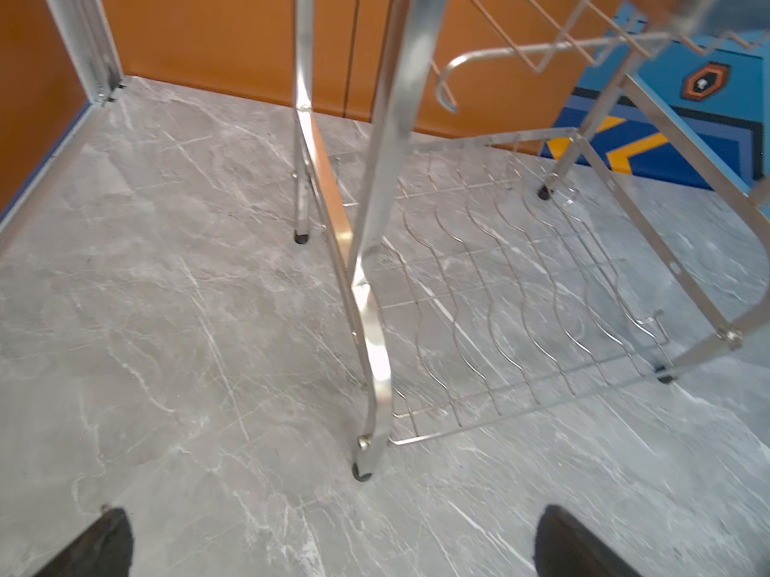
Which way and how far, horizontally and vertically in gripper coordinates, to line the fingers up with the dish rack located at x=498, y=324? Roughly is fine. right by 16cm, then down by 12cm
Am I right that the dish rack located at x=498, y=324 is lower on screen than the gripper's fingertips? no
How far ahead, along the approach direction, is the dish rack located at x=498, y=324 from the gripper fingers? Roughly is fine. approx. 29cm
